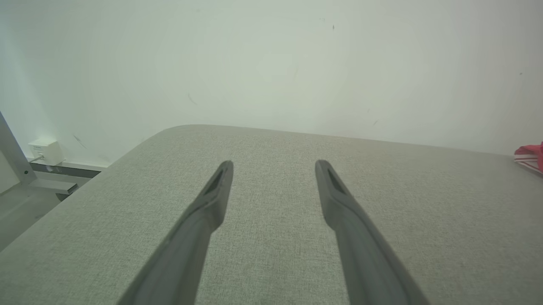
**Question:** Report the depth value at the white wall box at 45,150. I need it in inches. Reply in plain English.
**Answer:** Estimated at 28.0 inches.

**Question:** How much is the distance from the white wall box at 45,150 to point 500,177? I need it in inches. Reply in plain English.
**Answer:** My estimate is 51.6 inches.

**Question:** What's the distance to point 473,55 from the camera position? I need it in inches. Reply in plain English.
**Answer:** I'd estimate 21.1 inches.

